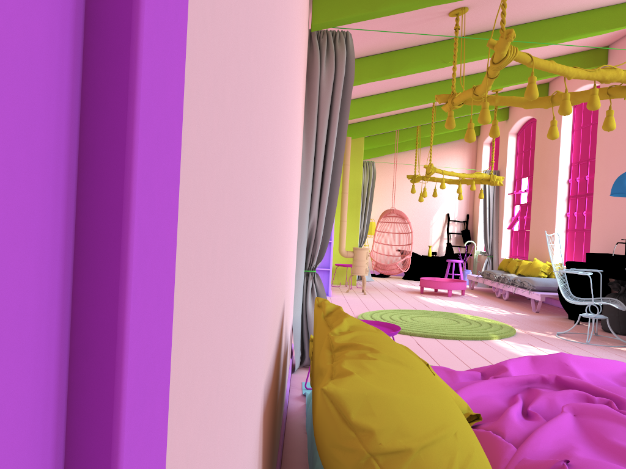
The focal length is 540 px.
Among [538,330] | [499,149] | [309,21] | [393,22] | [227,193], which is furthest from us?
[499,149]

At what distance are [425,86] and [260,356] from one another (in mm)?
7812

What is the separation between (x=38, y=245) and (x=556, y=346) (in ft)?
20.6

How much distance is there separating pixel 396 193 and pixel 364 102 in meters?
6.50

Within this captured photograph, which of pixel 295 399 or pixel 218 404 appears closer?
pixel 218 404

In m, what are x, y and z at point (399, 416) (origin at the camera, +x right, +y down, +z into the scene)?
(0.20, 0.41, 1.26)

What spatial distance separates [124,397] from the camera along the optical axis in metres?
0.22

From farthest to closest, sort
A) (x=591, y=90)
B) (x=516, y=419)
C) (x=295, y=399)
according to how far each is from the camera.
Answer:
1. (x=591, y=90)
2. (x=295, y=399)
3. (x=516, y=419)

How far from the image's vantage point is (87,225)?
22 cm

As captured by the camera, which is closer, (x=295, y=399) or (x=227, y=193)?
(x=227, y=193)

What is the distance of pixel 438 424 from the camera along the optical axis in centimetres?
135

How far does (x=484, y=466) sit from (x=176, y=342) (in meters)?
1.33

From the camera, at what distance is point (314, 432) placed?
4.71ft

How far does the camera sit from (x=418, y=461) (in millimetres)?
1258

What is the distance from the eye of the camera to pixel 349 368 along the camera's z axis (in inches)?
51.6

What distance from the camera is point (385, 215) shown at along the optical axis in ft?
35.7

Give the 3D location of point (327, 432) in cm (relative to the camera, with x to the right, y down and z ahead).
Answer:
(3, 44, 123)

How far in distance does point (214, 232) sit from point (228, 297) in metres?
0.12

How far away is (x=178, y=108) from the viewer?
0.91 ft

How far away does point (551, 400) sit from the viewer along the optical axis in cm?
237

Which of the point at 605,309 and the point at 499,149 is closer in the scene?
the point at 605,309

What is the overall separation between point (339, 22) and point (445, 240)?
36.0 ft

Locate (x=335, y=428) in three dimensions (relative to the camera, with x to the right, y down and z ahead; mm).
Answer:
(51, 415, 1198)
